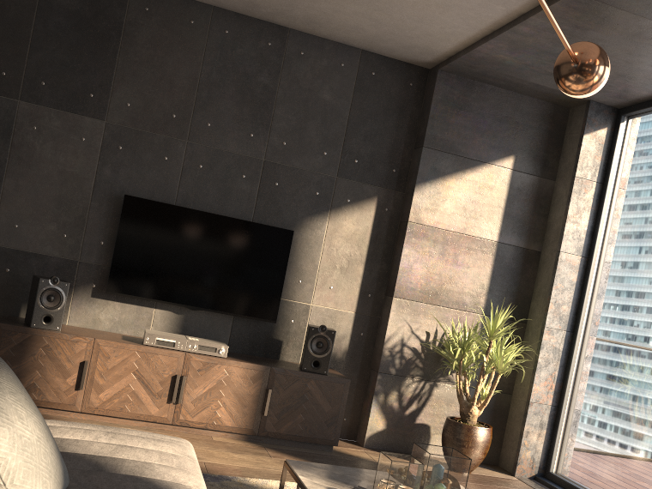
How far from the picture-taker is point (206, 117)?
5.74 metres

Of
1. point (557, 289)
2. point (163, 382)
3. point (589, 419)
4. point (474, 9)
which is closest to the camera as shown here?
point (474, 9)

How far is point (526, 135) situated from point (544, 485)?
278 centimetres

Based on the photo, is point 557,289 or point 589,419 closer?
point 589,419

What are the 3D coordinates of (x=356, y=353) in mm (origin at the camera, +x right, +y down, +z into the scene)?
(245, 871, 6027)

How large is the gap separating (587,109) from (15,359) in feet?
14.9

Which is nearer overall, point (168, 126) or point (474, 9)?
point (474, 9)

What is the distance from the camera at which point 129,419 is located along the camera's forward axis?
5099mm

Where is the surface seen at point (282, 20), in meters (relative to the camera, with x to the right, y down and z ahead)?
(-0.32, -1.65, 5.76)

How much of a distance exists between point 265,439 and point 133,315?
1.34 metres

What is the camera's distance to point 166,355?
5.14 meters

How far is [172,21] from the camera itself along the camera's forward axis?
5679 mm

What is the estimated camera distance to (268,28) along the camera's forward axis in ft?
19.2

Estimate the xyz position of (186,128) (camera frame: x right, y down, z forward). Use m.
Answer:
(-1.03, -0.85, 5.70)

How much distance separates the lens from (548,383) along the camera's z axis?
231 inches

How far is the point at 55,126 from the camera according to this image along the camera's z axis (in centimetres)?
547

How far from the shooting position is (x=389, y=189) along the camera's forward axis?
610cm

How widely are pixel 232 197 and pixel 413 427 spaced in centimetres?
229

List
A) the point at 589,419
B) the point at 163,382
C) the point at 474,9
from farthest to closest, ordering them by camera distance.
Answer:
the point at 589,419 > the point at 163,382 > the point at 474,9

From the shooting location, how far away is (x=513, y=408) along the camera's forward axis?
6.09 metres

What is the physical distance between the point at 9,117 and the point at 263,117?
5.85ft

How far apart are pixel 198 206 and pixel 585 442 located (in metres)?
3.39

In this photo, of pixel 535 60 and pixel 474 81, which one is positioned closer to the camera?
pixel 535 60
